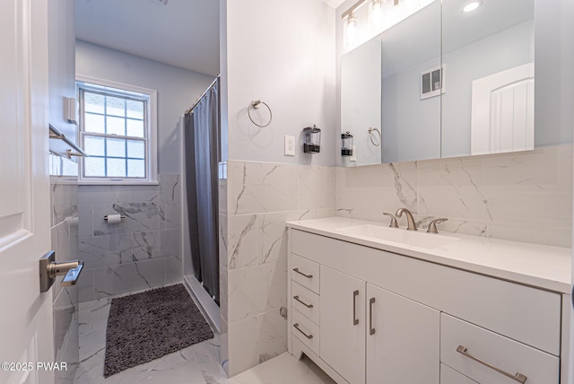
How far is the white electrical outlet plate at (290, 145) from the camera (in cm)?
157.8
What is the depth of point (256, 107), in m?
1.41
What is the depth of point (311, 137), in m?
1.62
